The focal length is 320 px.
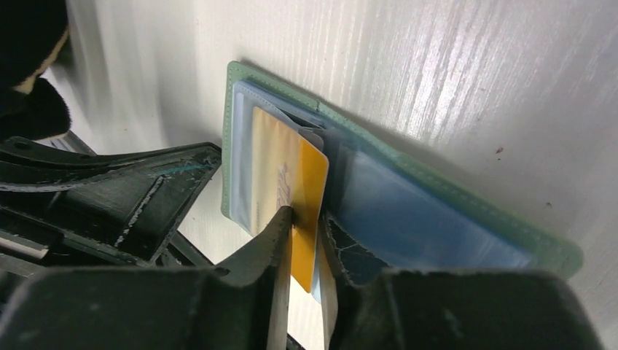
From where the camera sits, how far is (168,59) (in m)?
0.207

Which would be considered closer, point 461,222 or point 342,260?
point 342,260

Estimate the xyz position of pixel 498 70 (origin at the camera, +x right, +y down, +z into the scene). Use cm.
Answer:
(5.4, -3.0, 8.8)

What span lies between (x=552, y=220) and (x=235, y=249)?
192 millimetres

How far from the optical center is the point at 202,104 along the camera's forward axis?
0.644 ft

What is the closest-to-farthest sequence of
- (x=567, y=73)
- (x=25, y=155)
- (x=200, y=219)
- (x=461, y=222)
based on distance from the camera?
(x=567, y=73), (x=461, y=222), (x=25, y=155), (x=200, y=219)

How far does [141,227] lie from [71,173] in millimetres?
47

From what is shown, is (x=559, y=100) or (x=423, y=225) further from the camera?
(x=423, y=225)

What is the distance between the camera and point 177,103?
21.7 centimetres

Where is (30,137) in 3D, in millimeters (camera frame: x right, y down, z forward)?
(-281, -39, 317)

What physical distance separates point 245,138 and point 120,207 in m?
0.088

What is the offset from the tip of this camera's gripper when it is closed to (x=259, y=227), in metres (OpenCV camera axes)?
(-0.025, 0.012, 0.027)

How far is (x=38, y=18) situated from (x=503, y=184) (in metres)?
0.383

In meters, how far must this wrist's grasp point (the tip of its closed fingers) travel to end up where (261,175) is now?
0.029

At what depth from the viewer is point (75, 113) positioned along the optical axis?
40.2cm

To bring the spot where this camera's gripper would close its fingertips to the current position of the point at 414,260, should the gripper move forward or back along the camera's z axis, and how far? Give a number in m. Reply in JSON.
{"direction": "back", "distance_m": 0.028}

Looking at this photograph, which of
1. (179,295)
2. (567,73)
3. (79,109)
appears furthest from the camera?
(79,109)

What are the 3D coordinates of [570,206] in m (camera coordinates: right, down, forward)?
(0.074, 0.009, 0.088)

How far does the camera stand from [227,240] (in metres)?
0.237

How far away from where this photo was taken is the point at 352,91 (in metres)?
0.122

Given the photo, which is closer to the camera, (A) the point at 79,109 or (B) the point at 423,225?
(B) the point at 423,225

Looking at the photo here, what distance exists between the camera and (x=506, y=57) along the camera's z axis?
8.6 centimetres

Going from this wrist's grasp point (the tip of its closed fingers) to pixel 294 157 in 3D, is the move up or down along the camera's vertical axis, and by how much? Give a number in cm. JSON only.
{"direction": "up", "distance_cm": 2.5}

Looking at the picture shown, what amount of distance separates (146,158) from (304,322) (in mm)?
139

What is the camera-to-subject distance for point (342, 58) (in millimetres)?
121

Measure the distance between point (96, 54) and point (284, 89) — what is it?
0.246m

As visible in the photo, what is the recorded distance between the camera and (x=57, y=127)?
34.5 centimetres
